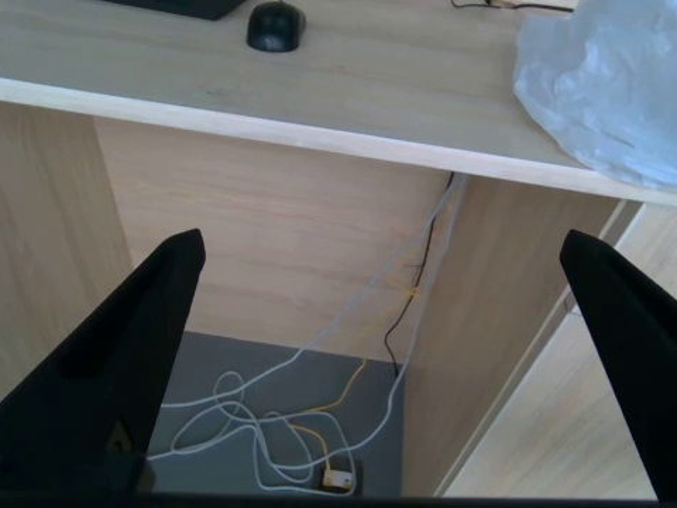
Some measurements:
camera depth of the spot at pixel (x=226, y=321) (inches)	52
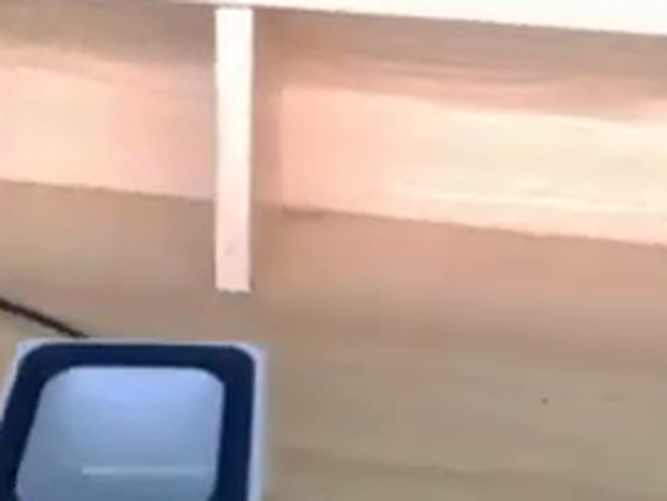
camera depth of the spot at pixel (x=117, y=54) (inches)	25
